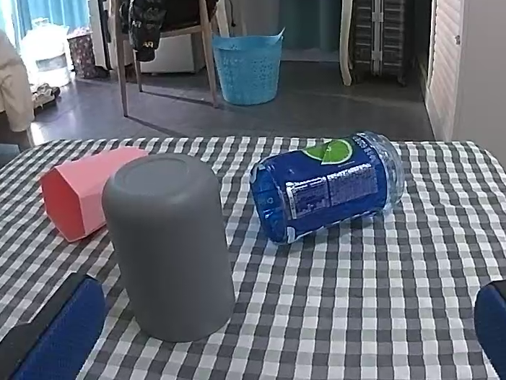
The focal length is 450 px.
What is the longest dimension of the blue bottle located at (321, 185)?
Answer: 12.1 centimetres, roughly.
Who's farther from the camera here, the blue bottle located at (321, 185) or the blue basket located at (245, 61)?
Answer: The blue basket is further away.
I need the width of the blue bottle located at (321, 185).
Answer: 6.1 centimetres wide.
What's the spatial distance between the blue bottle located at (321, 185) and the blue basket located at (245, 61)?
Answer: About 181.3 centimetres apart.
